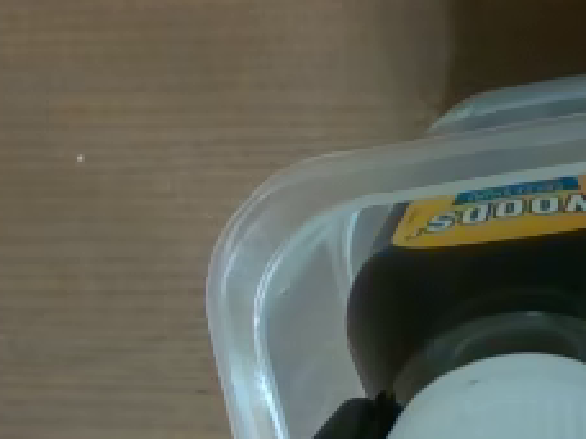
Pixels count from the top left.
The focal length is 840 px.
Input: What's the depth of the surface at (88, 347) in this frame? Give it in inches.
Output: It's about 9.7in away.
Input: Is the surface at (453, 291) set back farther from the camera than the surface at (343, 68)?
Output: nope
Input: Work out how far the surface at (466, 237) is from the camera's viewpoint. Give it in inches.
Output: The camera is 4.0in from the surface at (466, 237).
